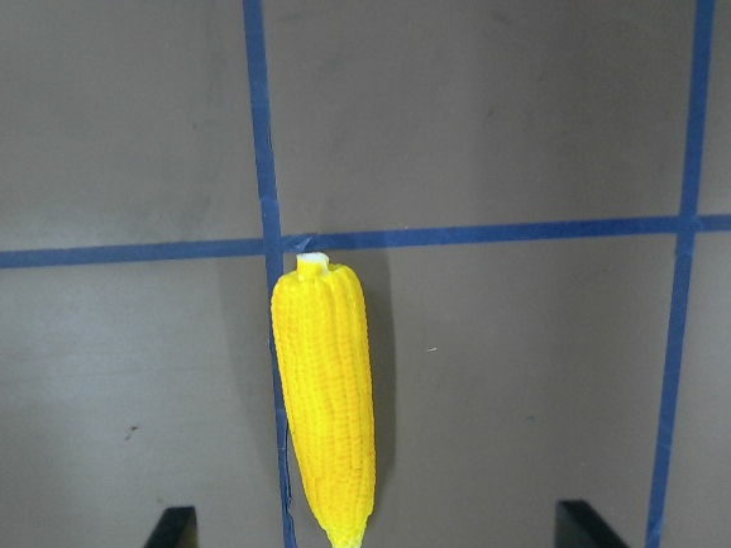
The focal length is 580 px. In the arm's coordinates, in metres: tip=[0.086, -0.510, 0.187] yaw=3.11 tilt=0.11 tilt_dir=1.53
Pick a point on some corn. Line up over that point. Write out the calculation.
Corn: at (328, 406)
Spot straight below the gripper: (352, 358)
Error right in the image ≈ -0.013 m
Error up in the image ≈ -0.025 m
Image right, in the arm's axes = (cos(yaw), sin(yaw)) = (cos(3.11), sin(3.11)) = (-1.000, 0.032)
Image up, in the arm's axes = (-sin(yaw), cos(yaw)) = (-0.032, -1.000)
Move = error right × image right + error up × image up = -0.013 × (-1.000, 0.032) + (-0.025) × (-0.032, -1.000) = (0.014, 0.025) m
Goal = tip + move = (0.086, -0.510) + (0.014, 0.025) = (0.100, -0.485) m
Distance to move = √(0.014² + 0.025²) = 0.029 m
Lined up before the move (within 0.02 m)? 0.029 ≥ 0.02, so no
